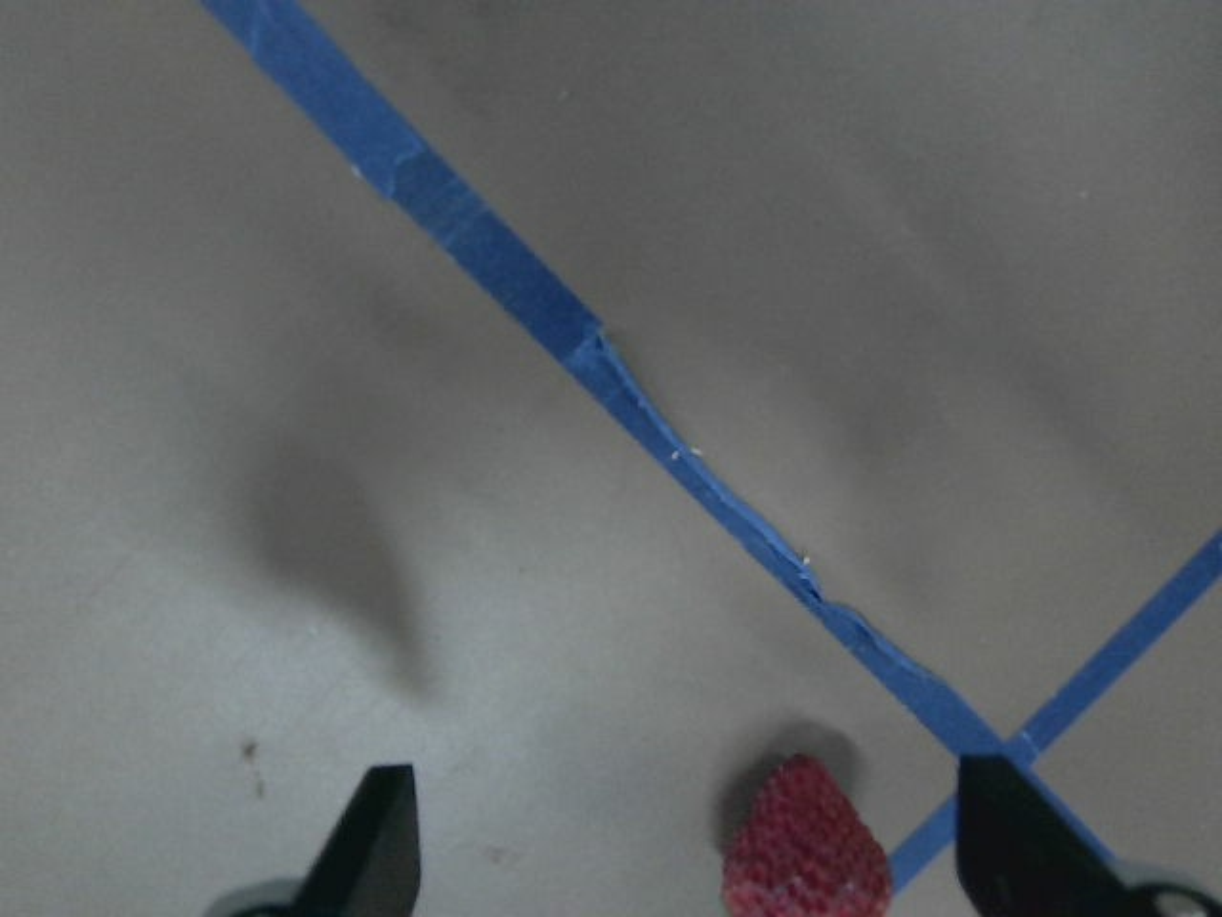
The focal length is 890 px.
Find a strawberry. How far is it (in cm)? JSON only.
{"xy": [804, 858], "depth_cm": 16.6}
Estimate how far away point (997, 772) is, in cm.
13.8
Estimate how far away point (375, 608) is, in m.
0.155
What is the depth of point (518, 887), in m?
0.179
